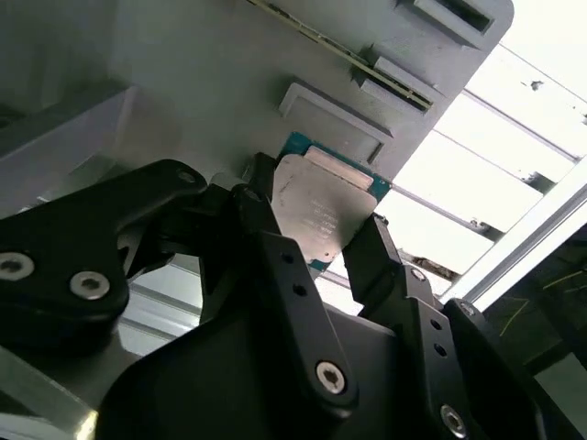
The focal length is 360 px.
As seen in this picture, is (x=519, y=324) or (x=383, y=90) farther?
(x=519, y=324)

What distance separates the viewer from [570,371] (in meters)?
1.43

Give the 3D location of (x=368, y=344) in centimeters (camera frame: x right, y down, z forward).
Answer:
(1.8, 3.0, 8.6)

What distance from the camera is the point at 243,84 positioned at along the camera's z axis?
0.18 metres

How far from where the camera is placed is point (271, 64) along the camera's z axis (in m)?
0.17

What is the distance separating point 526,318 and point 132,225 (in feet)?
5.42

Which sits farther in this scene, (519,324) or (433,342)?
(519,324)

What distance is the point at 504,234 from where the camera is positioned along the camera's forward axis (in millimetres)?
228

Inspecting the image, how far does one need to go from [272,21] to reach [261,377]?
0.15 m

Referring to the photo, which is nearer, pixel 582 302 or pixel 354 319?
pixel 354 319

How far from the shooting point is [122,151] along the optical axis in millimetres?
199

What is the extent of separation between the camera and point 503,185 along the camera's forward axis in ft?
0.69

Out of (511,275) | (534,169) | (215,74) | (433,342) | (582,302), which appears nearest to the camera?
(433,342)

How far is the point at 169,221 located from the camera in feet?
0.34

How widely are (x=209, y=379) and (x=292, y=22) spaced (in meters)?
0.14

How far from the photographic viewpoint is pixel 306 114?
0.571 feet

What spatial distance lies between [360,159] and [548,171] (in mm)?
113

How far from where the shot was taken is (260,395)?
6.3cm

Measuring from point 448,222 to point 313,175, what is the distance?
0.12 meters

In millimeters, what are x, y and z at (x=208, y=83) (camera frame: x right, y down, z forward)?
(-41, -66, 179)

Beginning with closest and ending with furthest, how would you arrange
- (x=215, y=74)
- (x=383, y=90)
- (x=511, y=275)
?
(x=383, y=90) < (x=215, y=74) < (x=511, y=275)

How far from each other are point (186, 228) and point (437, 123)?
148 mm

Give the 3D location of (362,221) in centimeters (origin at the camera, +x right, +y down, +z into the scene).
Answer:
(2.9, 0.2, 15.1)
